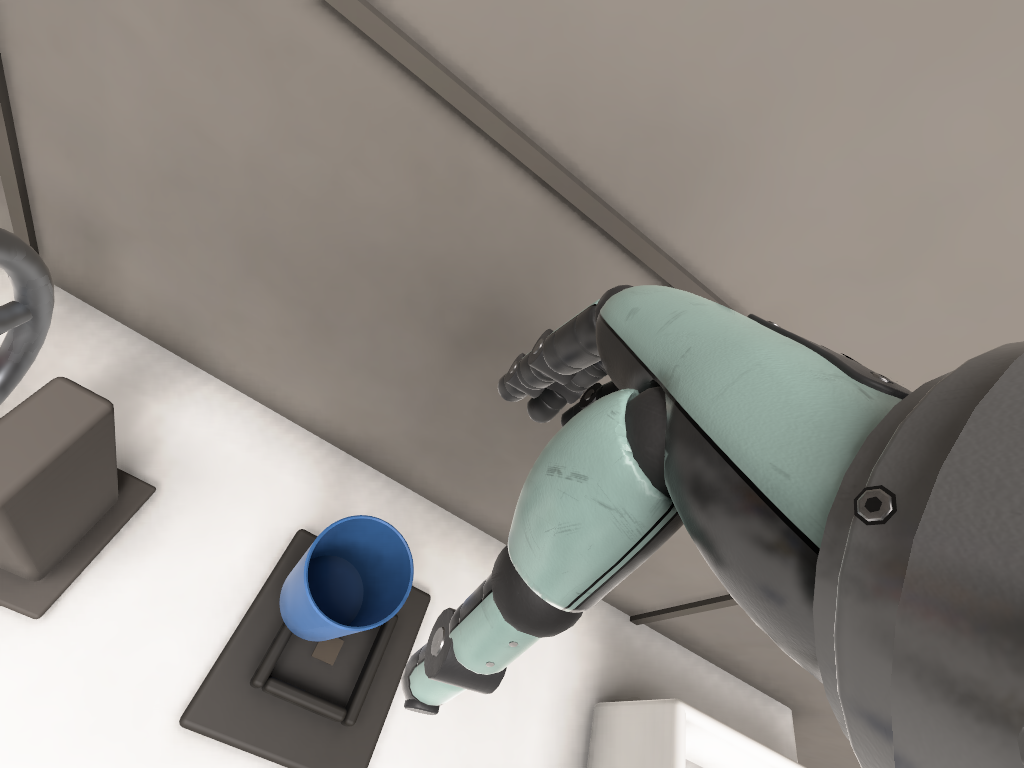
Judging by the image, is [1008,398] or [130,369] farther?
[130,369]

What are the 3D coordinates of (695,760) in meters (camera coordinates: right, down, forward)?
(0.167, 0.342, 0.442)

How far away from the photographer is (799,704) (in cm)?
55.4

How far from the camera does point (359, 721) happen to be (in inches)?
12.94

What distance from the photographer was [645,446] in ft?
0.28

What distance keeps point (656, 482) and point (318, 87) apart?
8.81 inches

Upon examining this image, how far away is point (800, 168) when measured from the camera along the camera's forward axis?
187mm

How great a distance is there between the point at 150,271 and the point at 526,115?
282 millimetres

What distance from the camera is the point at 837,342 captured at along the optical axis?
9.18 inches

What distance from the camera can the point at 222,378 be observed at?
0.40m

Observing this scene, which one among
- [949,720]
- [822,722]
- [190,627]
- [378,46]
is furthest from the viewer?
[822,722]

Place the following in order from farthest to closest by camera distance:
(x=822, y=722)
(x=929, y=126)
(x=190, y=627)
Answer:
(x=822, y=722)
(x=190, y=627)
(x=929, y=126)

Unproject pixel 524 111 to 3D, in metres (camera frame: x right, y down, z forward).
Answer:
(0.005, -0.111, 0.198)

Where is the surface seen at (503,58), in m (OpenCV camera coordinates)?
(-0.003, -0.125, 0.187)

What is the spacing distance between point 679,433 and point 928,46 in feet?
0.57

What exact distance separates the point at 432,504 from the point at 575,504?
377 mm

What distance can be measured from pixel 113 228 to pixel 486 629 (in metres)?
0.35

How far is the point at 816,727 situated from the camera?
1.935ft

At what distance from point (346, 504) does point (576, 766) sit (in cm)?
28.8

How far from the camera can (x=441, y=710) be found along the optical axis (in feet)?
1.20

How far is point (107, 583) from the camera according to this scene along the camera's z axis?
0.984 ft

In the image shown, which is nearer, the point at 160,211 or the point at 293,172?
the point at 293,172

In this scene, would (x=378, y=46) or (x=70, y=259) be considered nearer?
(x=378, y=46)
